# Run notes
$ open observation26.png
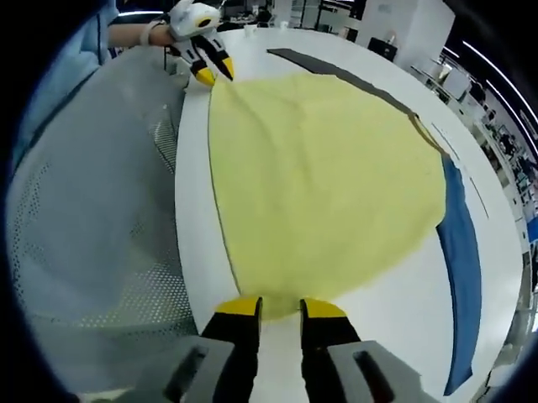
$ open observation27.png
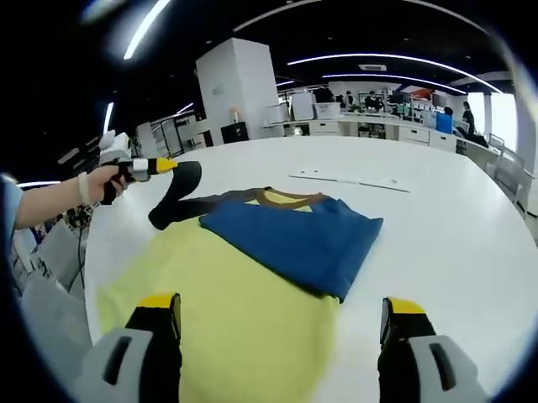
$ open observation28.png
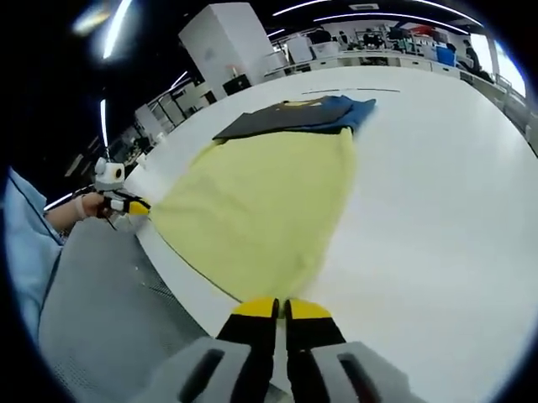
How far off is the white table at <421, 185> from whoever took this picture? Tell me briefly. Roughly 129 mm.
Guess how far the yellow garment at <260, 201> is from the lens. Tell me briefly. Estimated at 192 mm.
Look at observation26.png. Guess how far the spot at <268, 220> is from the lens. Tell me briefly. Depth: 146 mm.
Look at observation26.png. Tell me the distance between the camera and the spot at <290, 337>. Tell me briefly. 109 mm.
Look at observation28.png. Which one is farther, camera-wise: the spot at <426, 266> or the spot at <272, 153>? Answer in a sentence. That would be the spot at <272, 153>.
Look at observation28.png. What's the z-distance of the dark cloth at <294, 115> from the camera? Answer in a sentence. That's 313 mm.
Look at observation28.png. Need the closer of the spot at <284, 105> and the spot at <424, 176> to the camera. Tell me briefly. Going with the spot at <424, 176>.
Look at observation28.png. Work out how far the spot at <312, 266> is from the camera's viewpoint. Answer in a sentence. It's about 126 mm away.
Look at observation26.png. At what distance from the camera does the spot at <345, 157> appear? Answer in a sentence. Its depth is about 183 mm.
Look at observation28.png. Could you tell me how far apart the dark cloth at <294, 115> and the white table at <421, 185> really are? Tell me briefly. About 270 mm apart.
